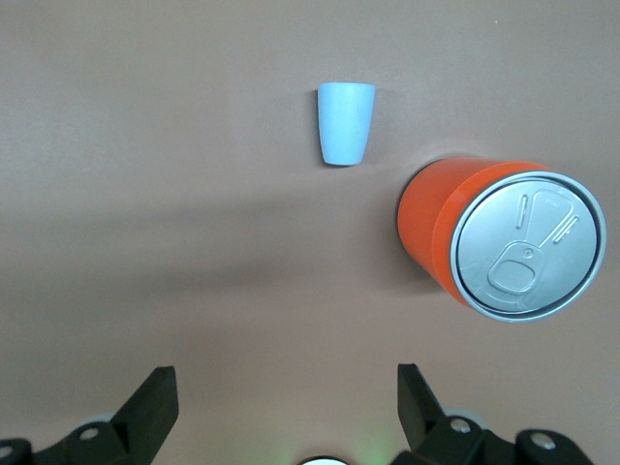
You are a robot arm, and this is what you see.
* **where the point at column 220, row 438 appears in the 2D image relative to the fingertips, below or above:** below
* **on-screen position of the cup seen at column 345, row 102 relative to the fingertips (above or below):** above
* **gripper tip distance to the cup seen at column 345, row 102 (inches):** 15.6
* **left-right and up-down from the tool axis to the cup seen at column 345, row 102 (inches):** right: 2.2, up: 7.5
